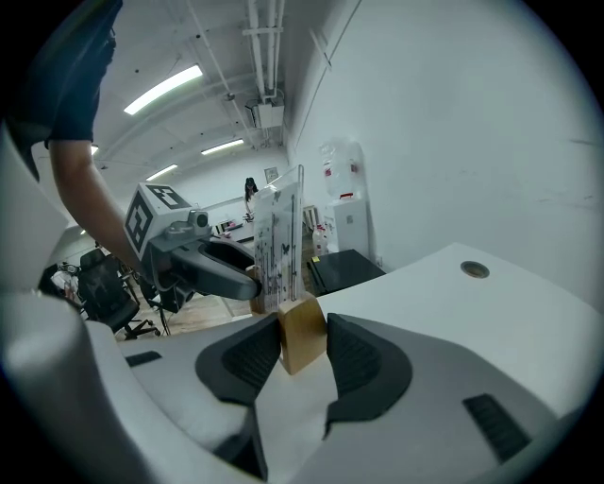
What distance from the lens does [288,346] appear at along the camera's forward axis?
0.292 feet

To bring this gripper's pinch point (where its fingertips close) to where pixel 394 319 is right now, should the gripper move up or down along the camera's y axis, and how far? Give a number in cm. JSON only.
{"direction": "down", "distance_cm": 6.3}

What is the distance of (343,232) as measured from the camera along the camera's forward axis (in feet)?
3.541

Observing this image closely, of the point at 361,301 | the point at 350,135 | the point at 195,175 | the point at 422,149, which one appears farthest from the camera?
the point at 195,175

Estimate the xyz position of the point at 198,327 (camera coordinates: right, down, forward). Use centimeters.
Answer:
(-110.9, 90.0, 118.5)

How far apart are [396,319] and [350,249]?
0.988 metres

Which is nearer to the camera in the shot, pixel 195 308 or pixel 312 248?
pixel 195 308

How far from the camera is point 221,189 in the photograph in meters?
4.352

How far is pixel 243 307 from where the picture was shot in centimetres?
147.4

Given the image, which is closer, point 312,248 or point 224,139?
point 312,248

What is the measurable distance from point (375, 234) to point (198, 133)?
4783mm

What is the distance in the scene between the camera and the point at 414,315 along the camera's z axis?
0.171 m

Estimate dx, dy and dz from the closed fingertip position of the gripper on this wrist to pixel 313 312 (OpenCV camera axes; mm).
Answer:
(15, -2, -9)

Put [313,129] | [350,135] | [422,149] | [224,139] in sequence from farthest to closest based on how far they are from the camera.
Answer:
1. [224,139]
2. [313,129]
3. [350,135]
4. [422,149]

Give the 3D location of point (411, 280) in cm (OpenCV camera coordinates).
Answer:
(21.5, 7.5, 24.1)

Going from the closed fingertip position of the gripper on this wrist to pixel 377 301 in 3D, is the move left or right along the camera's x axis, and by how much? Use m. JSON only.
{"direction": "right", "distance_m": 0.135}

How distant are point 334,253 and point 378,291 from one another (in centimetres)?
82.8

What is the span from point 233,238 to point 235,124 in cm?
395.3

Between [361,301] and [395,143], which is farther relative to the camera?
[395,143]

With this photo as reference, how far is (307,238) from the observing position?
10.367 ft

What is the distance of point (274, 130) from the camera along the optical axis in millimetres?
3573

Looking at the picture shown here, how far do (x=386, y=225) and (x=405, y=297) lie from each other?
2.720 ft

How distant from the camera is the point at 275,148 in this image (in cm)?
431.3

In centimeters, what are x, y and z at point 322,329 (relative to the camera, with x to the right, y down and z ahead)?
(1.5, 6.6, 9.9)

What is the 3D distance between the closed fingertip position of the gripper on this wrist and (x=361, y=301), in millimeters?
173

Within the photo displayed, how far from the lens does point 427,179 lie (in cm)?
50.2

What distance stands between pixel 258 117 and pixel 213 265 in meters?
3.634
